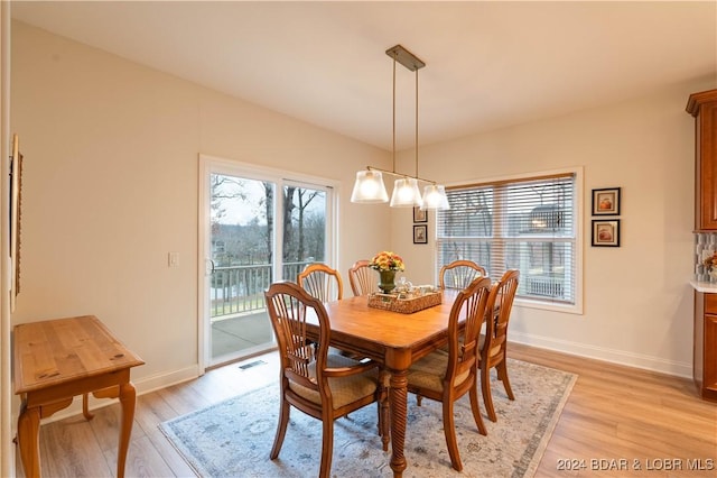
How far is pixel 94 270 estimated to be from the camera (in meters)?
2.45

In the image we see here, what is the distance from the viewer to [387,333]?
183 cm

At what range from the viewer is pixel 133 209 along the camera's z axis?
263 centimetres

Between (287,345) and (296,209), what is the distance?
2352mm

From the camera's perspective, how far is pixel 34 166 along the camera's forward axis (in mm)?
2207

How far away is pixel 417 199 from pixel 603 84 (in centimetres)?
208

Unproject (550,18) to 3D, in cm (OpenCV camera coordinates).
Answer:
(119, -136, 207)

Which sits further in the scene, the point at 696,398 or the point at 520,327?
the point at 520,327

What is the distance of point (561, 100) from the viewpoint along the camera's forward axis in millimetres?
3262

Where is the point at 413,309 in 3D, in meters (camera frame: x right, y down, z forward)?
(0.39, 0.49, 2.33)

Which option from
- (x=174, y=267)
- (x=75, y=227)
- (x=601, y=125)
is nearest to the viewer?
(x=75, y=227)

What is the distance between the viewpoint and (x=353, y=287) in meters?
3.10

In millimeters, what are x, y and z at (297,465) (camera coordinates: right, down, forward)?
(-342, 1264, 1871)

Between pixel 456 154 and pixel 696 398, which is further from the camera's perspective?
pixel 456 154

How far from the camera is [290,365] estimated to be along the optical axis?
1807 millimetres

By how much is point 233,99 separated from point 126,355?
249 centimetres

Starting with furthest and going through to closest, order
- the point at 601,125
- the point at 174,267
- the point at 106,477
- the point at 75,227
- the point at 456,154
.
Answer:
the point at 456,154
the point at 601,125
the point at 174,267
the point at 75,227
the point at 106,477

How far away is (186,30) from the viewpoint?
223cm

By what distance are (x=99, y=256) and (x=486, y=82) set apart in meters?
3.40

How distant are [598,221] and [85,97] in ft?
15.1

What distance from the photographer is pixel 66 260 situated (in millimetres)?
2328

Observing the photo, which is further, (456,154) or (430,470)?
(456,154)

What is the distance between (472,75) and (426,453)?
2802 millimetres
